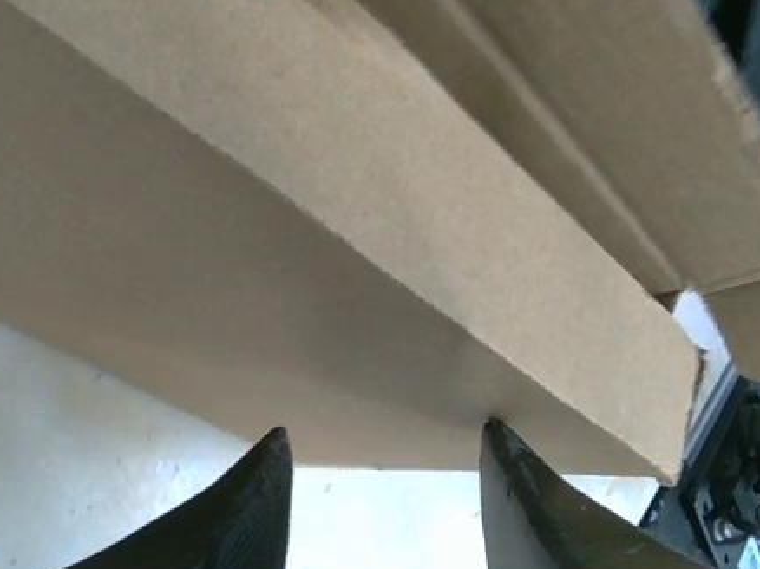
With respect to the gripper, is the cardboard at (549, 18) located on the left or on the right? right
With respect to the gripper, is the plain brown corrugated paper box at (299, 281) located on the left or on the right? left
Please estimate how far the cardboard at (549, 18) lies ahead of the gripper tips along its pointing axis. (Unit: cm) 2.4
